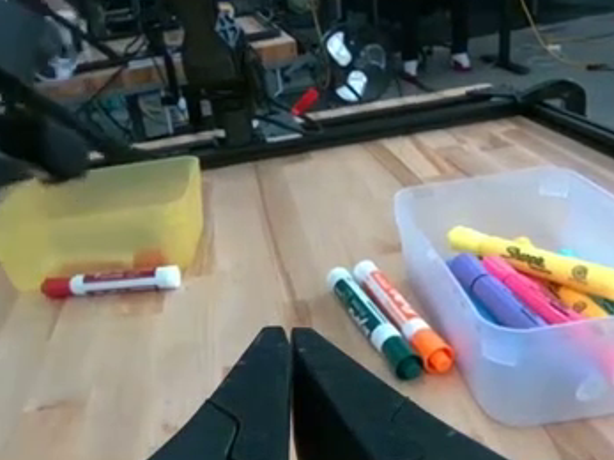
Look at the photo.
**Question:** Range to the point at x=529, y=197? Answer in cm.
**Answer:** approximately 44.3 cm

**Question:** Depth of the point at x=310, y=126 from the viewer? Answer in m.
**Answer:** approximately 0.811 m

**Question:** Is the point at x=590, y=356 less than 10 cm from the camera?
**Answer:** no

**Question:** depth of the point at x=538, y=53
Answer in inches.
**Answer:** approximately 186.0 in

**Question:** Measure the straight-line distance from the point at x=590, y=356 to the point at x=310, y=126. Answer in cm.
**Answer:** approximately 58.5 cm

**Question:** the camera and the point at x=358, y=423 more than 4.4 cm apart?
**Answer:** yes

